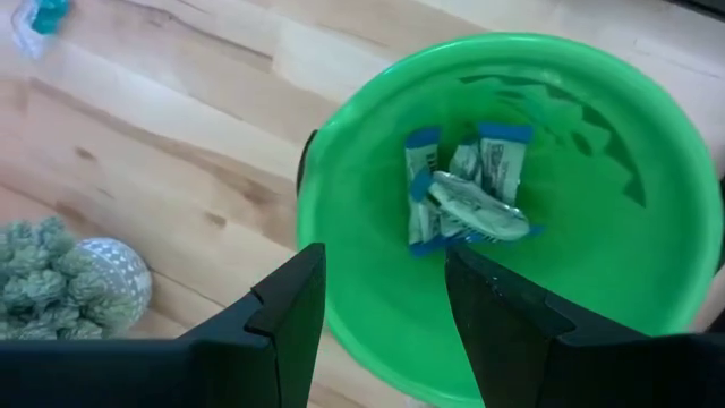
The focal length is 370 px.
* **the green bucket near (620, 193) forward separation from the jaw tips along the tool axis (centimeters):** 7.1
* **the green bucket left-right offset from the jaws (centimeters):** right: 11.4
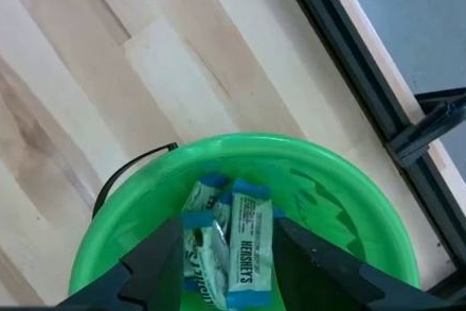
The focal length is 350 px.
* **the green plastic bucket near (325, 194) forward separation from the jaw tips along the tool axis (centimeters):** 8.2
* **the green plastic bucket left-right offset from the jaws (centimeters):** right: 5.7
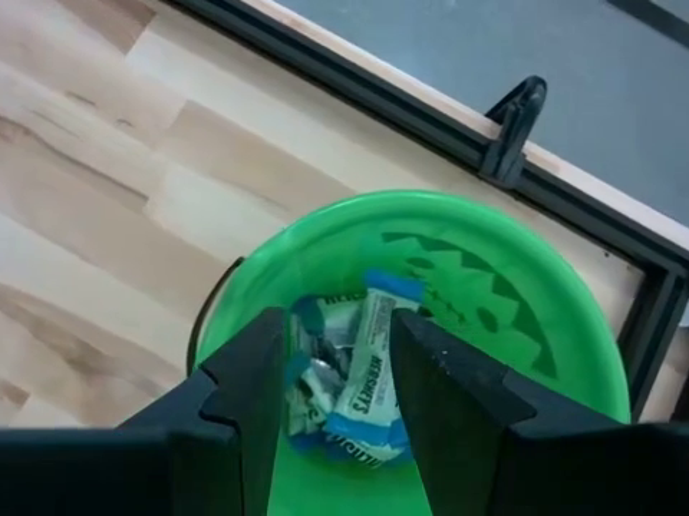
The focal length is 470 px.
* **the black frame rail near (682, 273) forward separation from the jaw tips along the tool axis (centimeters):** 18.9
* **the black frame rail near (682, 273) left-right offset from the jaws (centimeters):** right: 24.0
